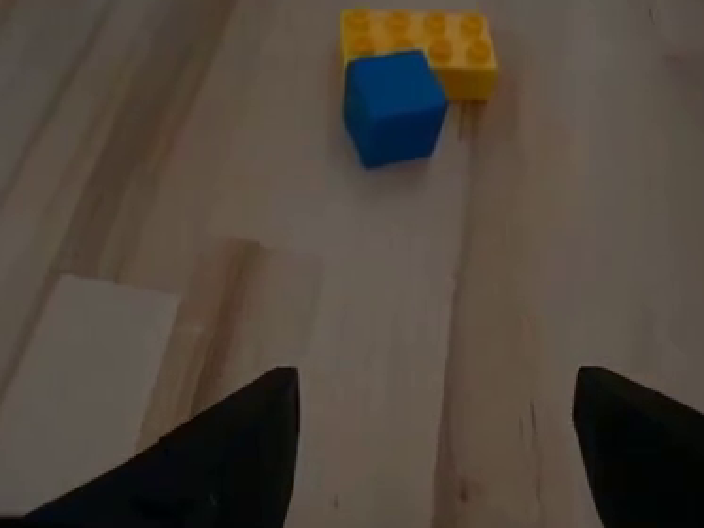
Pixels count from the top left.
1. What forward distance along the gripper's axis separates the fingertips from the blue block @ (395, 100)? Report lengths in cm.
13.5
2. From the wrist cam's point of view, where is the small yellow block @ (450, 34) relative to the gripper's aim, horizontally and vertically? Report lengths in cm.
right: 1.4, then up: 7.0
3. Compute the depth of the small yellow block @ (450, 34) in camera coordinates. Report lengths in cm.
25.3
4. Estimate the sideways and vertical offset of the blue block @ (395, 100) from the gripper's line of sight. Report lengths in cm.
left: 0.8, then up: 4.6
